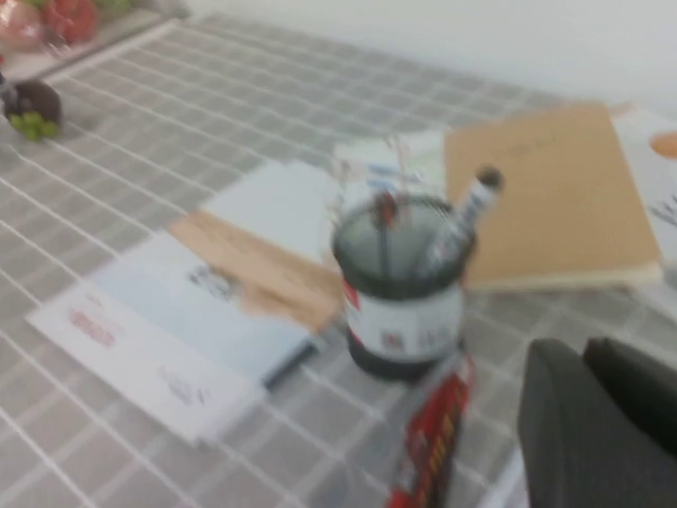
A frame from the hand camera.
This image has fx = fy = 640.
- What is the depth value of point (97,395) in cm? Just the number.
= 46.1
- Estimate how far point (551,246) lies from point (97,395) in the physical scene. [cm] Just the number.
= 35.0
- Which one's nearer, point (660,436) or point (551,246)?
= point (660,436)
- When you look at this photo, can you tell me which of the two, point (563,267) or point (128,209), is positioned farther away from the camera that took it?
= point (128,209)
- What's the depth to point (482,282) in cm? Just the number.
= 48.2
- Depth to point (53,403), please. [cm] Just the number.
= 45.9
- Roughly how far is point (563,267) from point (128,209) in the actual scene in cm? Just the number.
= 41.0
